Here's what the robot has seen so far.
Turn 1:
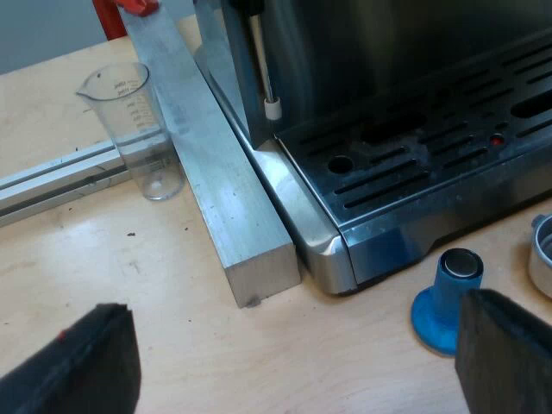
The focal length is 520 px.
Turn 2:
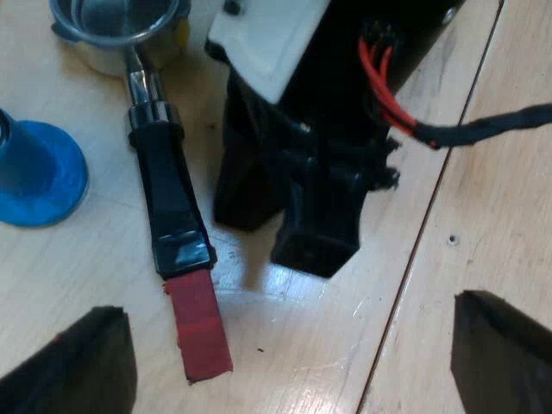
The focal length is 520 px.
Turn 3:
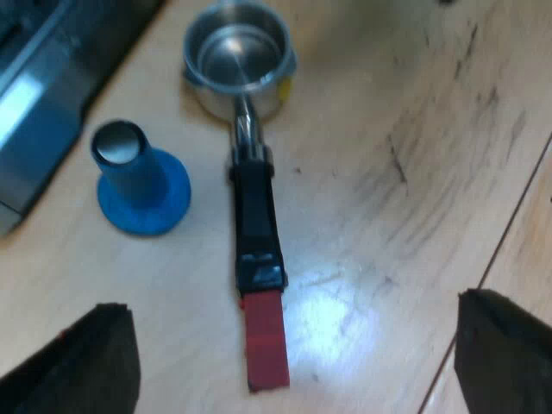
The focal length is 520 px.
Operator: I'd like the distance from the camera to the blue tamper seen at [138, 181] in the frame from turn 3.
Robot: 25 centimeters
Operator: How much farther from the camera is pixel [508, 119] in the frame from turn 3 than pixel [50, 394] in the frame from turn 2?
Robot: 25 centimeters
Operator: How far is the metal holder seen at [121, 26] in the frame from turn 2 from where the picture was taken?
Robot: 25 centimeters
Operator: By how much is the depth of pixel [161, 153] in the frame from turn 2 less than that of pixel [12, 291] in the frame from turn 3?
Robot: 4 centimeters
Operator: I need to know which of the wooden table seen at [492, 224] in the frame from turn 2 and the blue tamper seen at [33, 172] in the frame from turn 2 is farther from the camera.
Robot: the wooden table
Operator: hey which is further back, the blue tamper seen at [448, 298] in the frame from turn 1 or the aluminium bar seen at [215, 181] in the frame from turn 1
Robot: the aluminium bar
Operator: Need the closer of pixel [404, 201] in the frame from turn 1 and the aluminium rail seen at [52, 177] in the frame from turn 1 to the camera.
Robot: pixel [404, 201] in the frame from turn 1
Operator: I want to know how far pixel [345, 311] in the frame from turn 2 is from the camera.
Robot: 27 centimeters
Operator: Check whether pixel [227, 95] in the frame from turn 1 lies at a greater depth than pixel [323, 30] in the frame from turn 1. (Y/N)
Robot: Y
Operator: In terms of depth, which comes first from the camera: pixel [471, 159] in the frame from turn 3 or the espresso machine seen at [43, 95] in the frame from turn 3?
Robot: the espresso machine seen at [43, 95] in the frame from turn 3
